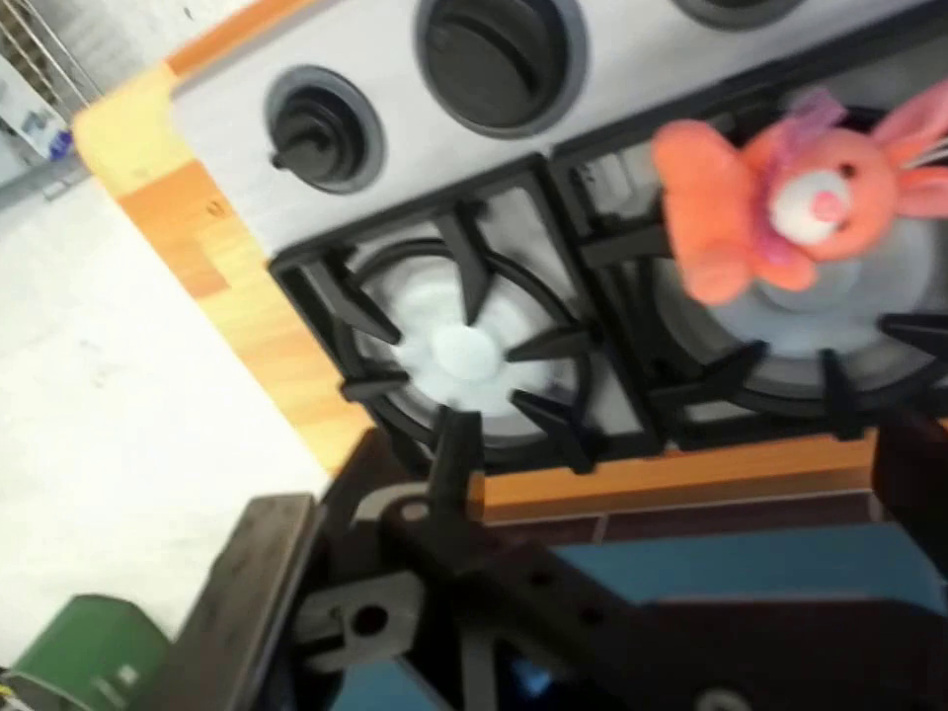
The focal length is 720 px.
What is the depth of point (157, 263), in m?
1.24
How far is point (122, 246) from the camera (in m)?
1.24
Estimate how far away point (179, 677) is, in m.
0.08
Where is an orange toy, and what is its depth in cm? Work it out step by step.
Pixel: (789, 203)
Endpoints: (665, 221), (929, 166)
Span in pixels = √((929 − 665)² + (221 − 166)²) = 270 px
True span ≈ 7.2 cm
Distance = focal length × true span ÷ span in pixels = 720 × 7.2 ÷ 270 = 19.2 cm
